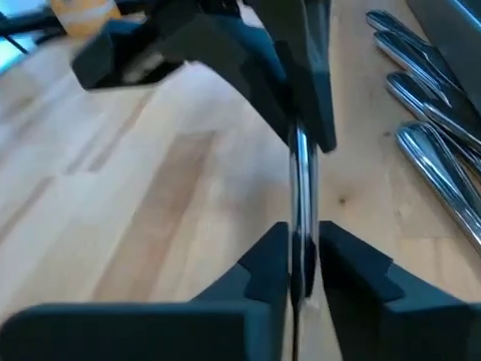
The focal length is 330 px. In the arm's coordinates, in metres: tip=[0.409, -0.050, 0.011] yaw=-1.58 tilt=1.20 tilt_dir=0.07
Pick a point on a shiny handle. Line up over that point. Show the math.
Shiny handle: pixel (426, 149)
Spot straight below the gripper: (306, 236)
Gap right in the image: about 0.062 m
Gap up in the image: about 0.063 m
Image right, in the arm's axes = (cos(yaw), sin(yaw)) = (cos(-1.58), sin(-1.58)) = (-0.009, -1.000)
Image up, in the arm's axes = (-sin(yaw), cos(yaw)) = (1.000, -0.009)
Move = gap right * image right + gap up * image up = 0.062 * (-0.009, -1.000) + 0.063 * (1.000, -0.009) = (0.062, -0.063) m
Goal = tip + move = (0.409, -0.050) + (0.062, -0.063) = (0.471, -0.113) m
Distance to move = sqrt(0.062^2 + (-0.063)^2) = 0.088 m
Lined up to begin with (within 0.02 m)? 0.088 >= 0.02, so no
